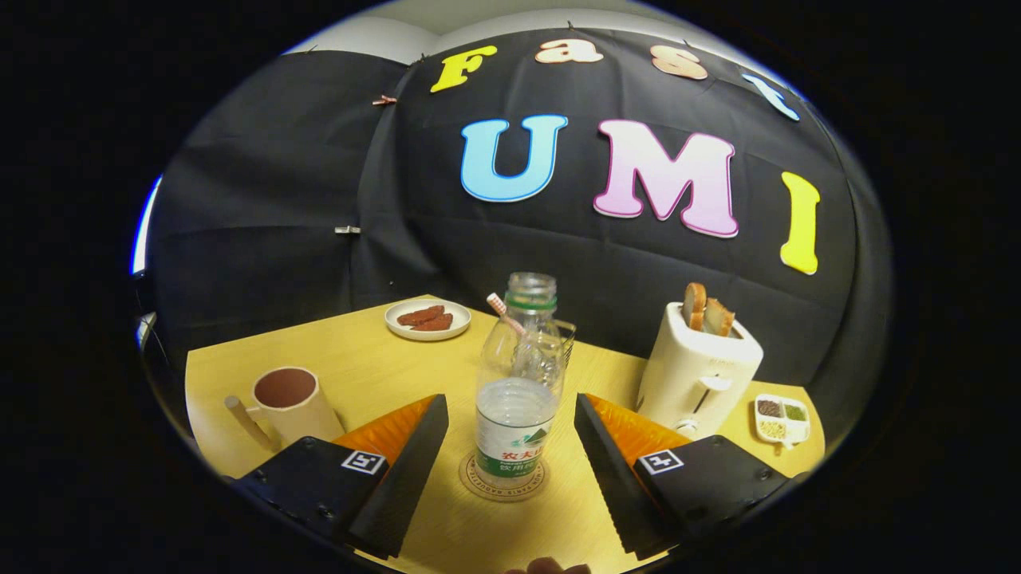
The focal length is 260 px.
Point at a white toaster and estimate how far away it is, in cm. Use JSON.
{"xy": [703, 365], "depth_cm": 20.0}
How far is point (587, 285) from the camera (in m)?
0.58
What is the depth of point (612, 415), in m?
0.11
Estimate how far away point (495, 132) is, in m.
0.60
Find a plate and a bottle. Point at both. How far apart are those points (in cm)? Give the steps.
Plate: at (412, 305), depth ≈ 65.8 cm
Bottle: at (519, 387), depth ≈ 14.6 cm
Gap across the image ≈ 28.0 cm
Depth gap = 65.8 − 14.6 = 51.2 cm
Distance = √(gap across the image² + depth gap²) = √(28.0² + 51.2²) = 58.4 cm
